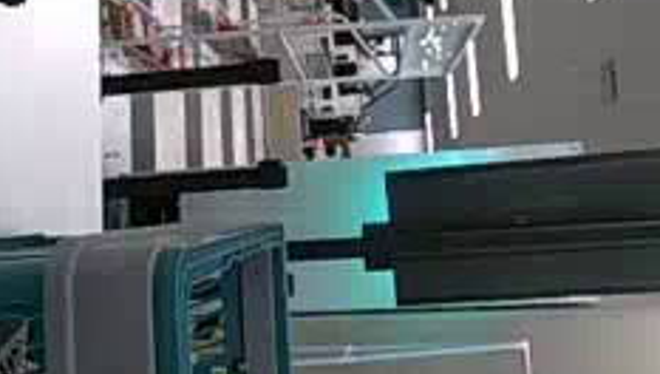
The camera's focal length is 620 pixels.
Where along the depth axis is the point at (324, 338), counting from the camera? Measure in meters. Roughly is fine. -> Roughly 2.26 m.
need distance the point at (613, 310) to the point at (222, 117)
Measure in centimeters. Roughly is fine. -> About 340 cm apart.
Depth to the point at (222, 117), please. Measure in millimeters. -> I'd estimate 4895 mm.
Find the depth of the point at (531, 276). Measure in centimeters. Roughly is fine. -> Close to 155 cm.
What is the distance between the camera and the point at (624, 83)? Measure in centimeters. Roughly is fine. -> Depth: 395 cm.
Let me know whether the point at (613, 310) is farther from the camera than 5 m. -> Nope
